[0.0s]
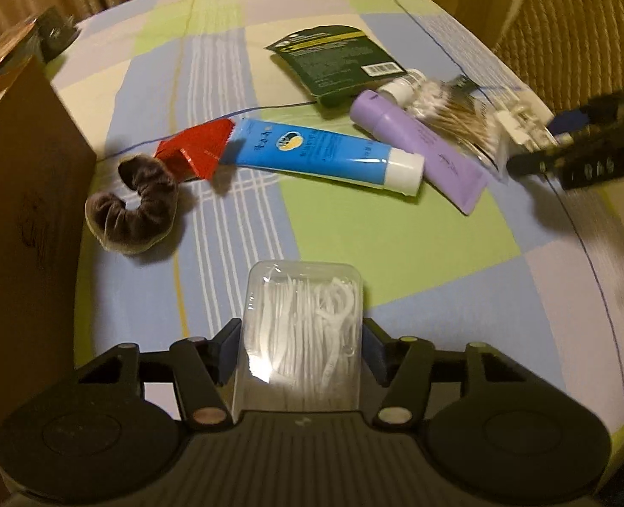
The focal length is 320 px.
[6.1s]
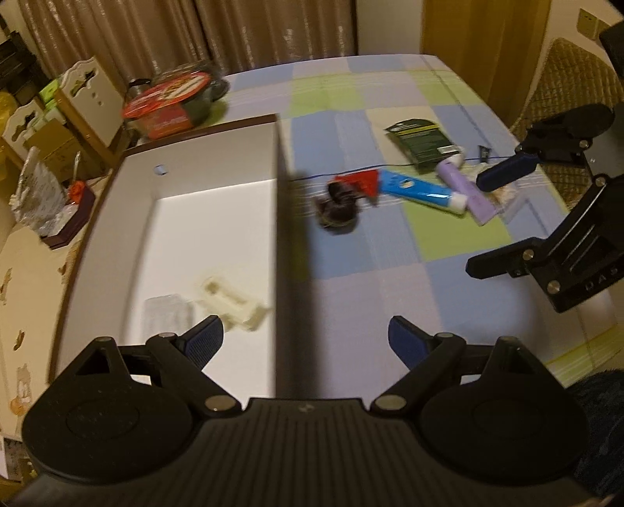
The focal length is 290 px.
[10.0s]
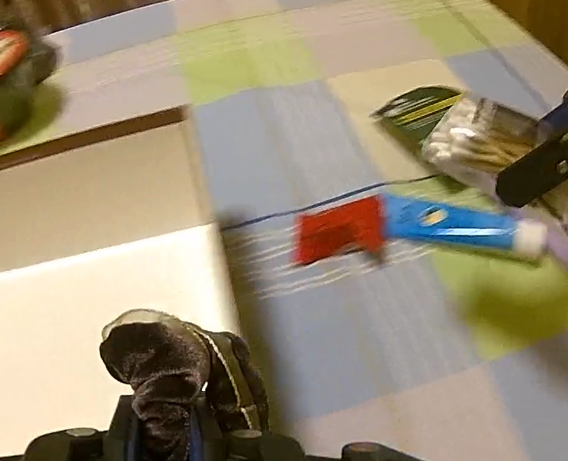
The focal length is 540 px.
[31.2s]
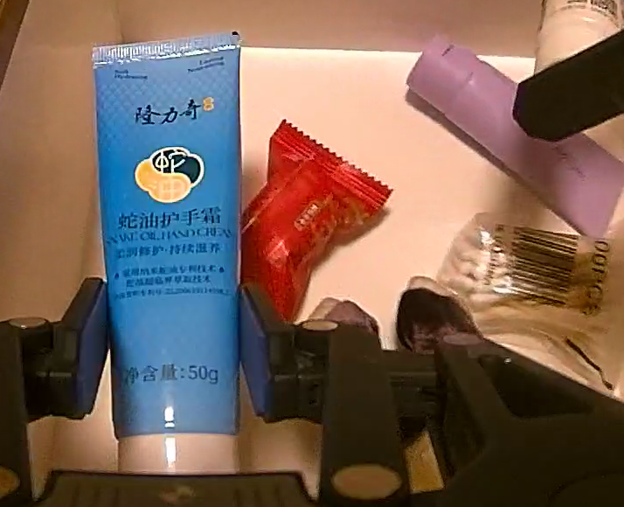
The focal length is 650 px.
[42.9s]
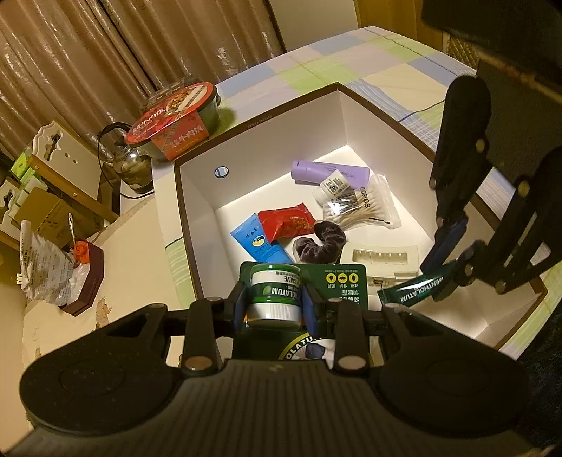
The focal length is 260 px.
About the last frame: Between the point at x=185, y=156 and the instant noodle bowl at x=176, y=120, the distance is 16.4 centimetres.
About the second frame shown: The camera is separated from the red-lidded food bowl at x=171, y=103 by 45.2 centimetres.
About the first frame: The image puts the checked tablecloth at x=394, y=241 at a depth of 18.5 centimetres.
